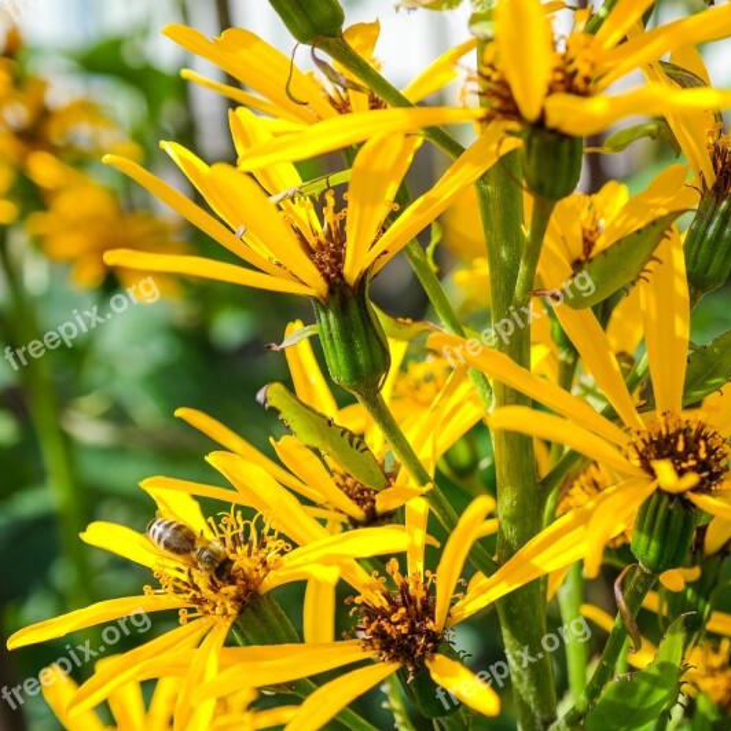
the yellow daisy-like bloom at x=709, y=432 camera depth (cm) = 26
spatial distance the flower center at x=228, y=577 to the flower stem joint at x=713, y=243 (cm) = 9
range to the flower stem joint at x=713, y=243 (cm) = 26
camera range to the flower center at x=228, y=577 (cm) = 27
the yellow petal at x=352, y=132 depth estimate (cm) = 22
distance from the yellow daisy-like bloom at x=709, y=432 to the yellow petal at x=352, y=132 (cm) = 7
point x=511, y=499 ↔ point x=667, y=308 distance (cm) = 4
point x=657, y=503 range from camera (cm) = 24
